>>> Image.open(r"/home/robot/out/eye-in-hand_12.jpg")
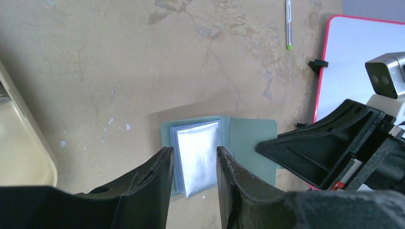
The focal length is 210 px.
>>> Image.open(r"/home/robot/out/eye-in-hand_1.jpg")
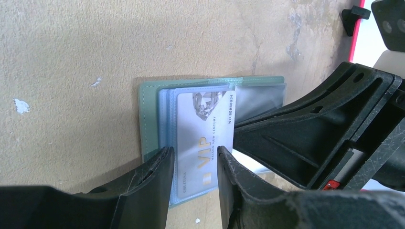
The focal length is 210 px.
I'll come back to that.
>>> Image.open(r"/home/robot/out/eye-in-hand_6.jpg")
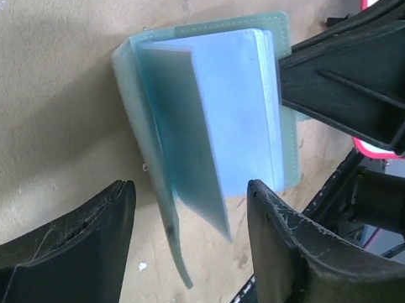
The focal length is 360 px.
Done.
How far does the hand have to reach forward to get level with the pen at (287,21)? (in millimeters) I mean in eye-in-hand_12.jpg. 356
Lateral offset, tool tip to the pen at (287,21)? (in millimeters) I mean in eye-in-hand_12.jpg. 181 to the right
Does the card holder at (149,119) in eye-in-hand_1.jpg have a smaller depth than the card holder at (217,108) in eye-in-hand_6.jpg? Yes
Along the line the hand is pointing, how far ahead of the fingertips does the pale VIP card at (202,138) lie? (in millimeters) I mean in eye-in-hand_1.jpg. 15
